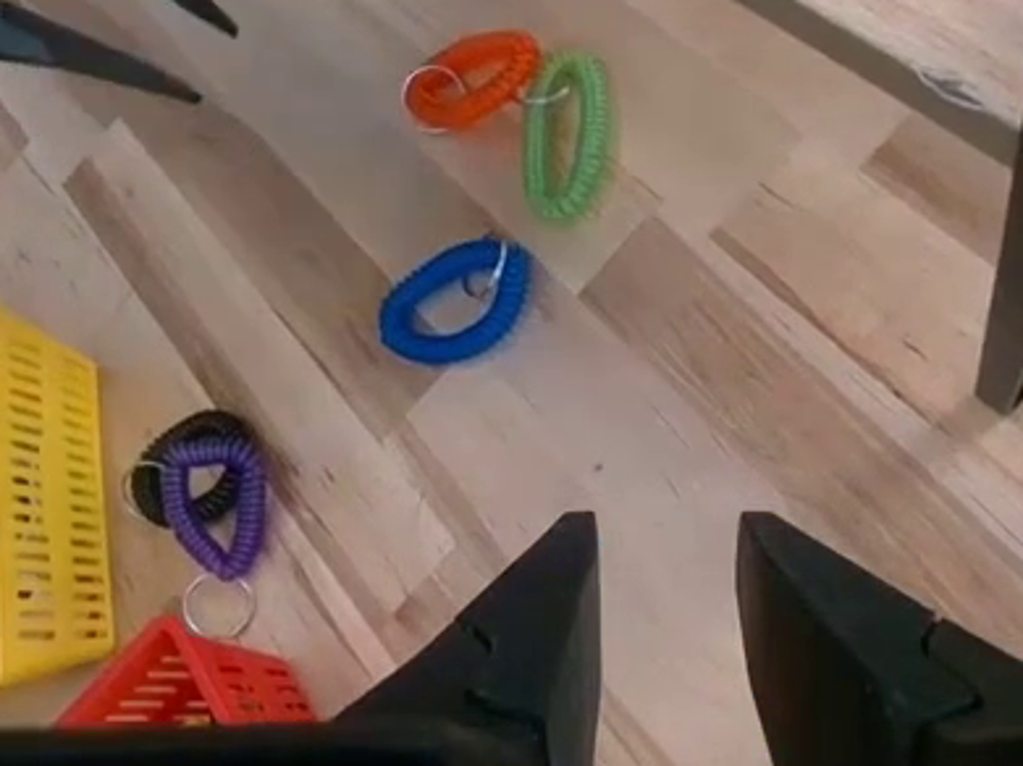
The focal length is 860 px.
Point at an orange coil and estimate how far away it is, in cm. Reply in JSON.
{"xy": [447, 106], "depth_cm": 32.1}
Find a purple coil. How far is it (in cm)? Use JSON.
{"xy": [232, 452], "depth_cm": 31.5}
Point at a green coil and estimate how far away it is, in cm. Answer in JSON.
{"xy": [570, 72], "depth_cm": 31.2}
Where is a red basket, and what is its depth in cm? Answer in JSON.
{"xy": [140, 688], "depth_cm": 26.8}
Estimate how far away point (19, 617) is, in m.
0.290
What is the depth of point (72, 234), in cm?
39.6
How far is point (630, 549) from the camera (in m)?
0.270
